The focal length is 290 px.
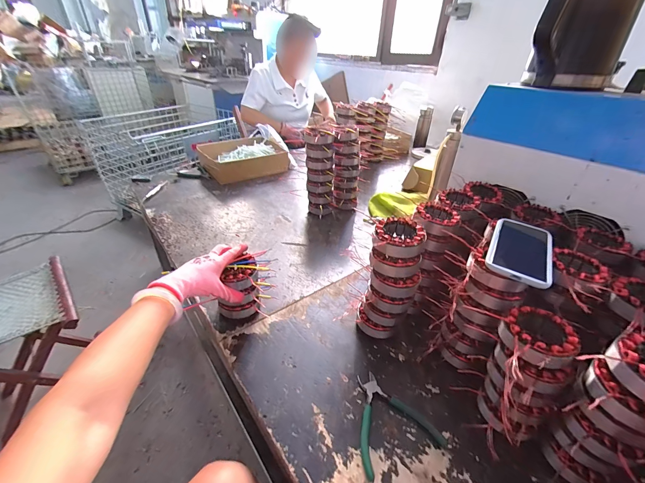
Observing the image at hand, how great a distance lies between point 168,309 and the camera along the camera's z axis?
411 millimetres

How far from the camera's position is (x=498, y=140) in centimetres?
65.8

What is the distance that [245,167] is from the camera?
1.19 meters

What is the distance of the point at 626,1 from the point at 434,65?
5.472 ft

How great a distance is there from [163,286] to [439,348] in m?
0.49

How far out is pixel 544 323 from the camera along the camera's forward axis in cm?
41.5

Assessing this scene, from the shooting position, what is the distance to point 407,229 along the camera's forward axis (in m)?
0.51

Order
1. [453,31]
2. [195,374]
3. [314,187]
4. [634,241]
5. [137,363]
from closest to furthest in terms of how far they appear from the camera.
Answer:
1. [137,363]
2. [634,241]
3. [314,187]
4. [195,374]
5. [453,31]

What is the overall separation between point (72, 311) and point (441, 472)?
37.47 inches

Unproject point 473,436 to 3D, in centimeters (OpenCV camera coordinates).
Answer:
(23.2, 30.0, 44.4)

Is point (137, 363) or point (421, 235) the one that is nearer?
point (137, 363)

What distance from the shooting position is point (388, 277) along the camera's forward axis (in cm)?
49.6

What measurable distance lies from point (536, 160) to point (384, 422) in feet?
1.96

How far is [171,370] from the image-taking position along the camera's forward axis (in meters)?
1.07

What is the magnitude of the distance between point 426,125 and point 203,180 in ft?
3.82

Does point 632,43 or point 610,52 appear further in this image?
point 632,43

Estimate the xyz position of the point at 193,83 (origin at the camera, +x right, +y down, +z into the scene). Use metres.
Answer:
(-1.081, -1.326, 2.427)

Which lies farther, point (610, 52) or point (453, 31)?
point (453, 31)

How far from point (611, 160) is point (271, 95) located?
4.499ft

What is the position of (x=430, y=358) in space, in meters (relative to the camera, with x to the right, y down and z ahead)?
(0.201, 0.219, 0.540)

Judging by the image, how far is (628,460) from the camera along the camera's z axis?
34.5 cm

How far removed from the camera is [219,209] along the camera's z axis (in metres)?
0.96

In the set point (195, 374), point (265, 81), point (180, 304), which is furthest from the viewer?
point (265, 81)
